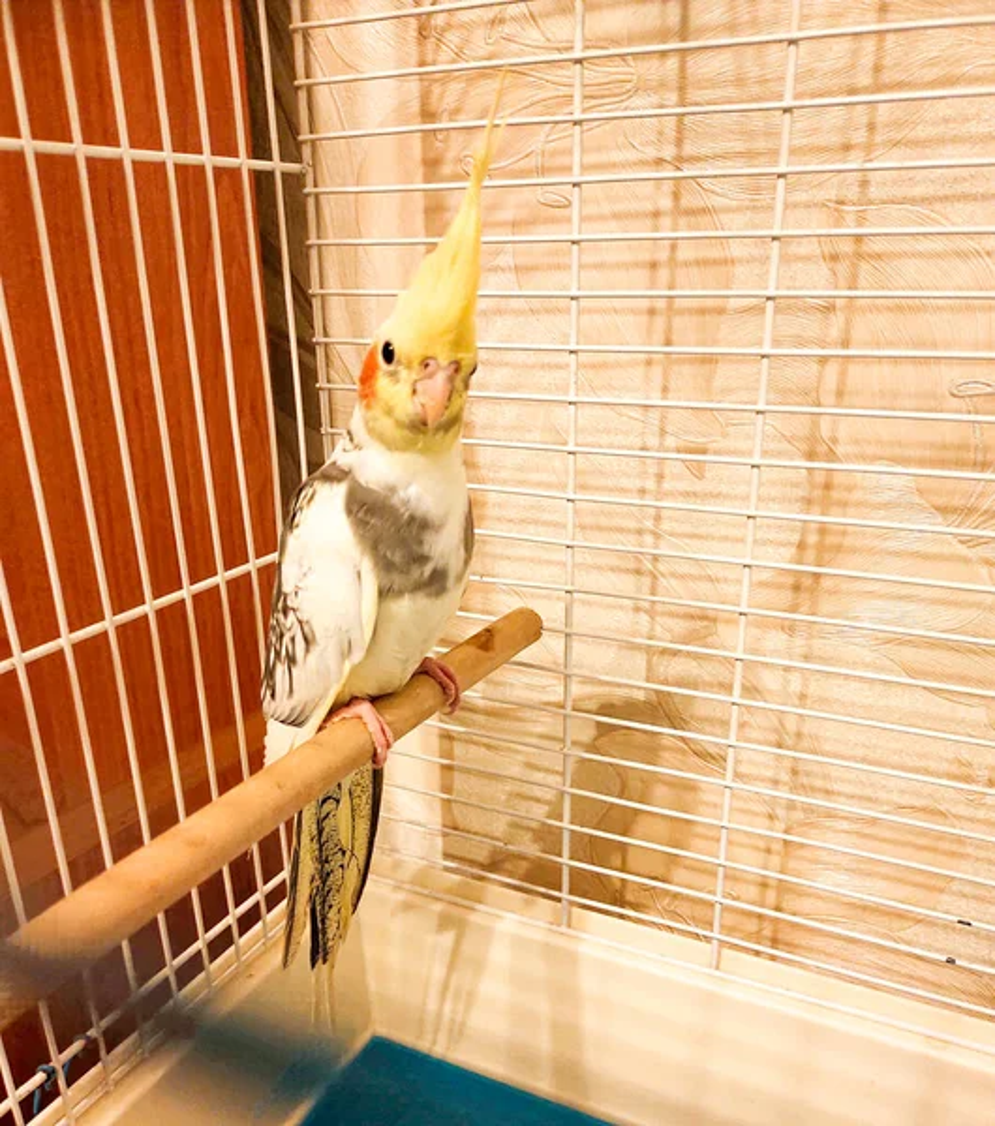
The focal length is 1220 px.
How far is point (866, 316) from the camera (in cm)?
38.9
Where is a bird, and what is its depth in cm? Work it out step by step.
Position in the image: (374, 563)
Opposite edges: (291, 961), (502, 83)
Size in pixels = sqrt((502 - 291)^2 + (961 - 83)^2) = 903 px
Actual size: about 26.0 cm
Distance from the camera = focal length * actual size / size in pixels = 1220 * 26.0 / 903 = 35.1 cm
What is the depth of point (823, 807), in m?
0.433
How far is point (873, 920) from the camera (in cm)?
44.8
